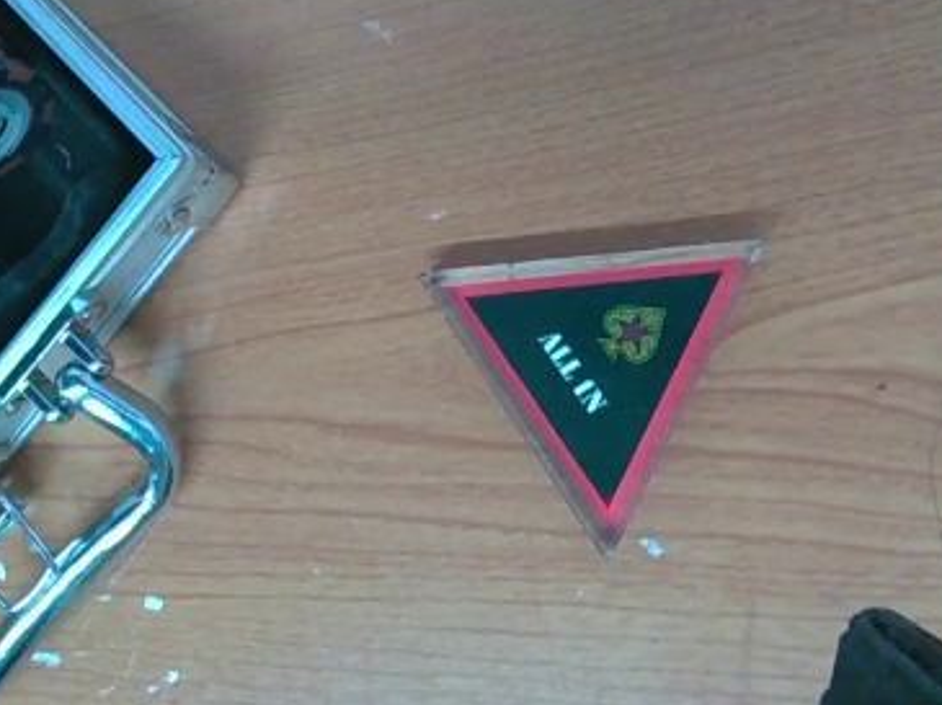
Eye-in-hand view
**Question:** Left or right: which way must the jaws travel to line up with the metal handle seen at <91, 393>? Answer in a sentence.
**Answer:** With the gripper as reference, the metal handle seen at <91, 393> sits to the left.

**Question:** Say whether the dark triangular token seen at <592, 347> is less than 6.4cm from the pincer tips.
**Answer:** no

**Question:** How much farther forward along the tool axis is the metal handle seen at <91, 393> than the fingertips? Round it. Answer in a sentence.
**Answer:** The gripper's remaining advance to be level with the metal handle seen at <91, 393> is 0.12m.

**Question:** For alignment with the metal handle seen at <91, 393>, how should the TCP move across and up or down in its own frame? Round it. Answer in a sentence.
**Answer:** To center the metal handle seen at <91, 393> on the tool axis, the gripper moves 0.06m to the left and 0.05m down.

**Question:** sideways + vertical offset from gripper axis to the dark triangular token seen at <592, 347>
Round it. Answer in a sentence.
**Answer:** Aligning the claw with the dark triangular token seen at <592, 347> in the gripper's frame takes 0.04m to the right and 0.03m down.

